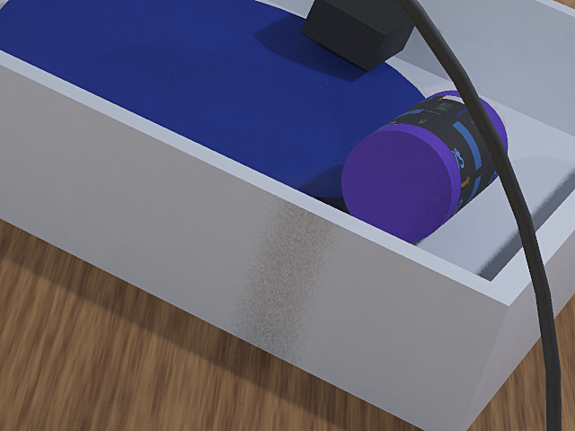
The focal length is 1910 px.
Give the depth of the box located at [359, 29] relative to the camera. Around 112.7cm.
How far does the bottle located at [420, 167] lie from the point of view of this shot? Around 92.2cm.
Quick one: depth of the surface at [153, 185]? Around 87.4cm.
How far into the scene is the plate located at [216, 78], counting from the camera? Around 111.3cm.
